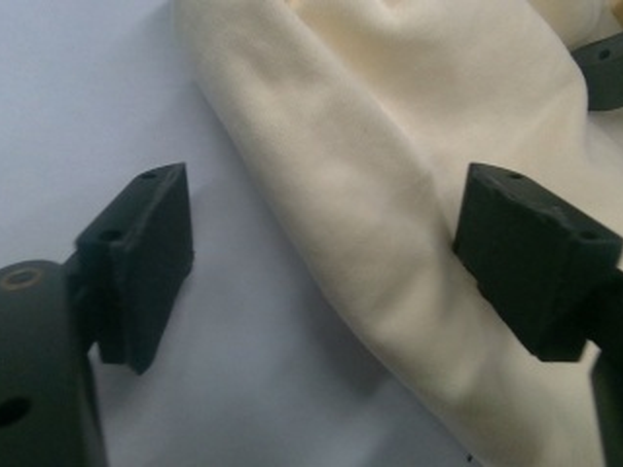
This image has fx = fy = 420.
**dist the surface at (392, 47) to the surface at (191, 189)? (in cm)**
6.3 centimetres

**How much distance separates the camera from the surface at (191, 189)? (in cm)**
11.1 centimetres

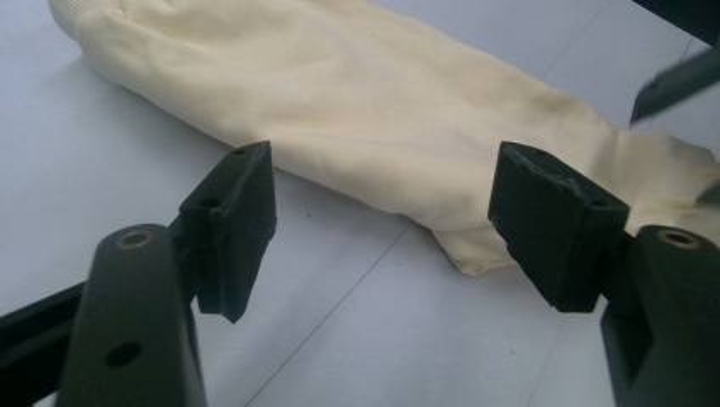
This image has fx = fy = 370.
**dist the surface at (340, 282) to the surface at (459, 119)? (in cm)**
11.6 centimetres

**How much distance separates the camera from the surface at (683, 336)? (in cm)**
5.3 centimetres

